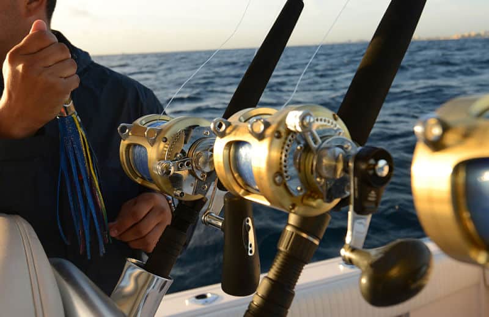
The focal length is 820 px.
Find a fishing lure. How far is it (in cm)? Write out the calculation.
Pixel: (80, 182)
Edges: (66, 101), (89, 257)
Span in the image = sqrt((89 - 66)^2 + (257 - 101)^2) = 158 px
Actual span ≈ 21.0 cm
Distance = focal length * actual span / span in the image = 820 * 21.0 / 158 = 109.0 cm
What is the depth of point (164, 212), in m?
1.186
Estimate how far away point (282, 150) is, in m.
0.654
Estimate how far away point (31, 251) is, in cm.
85.2
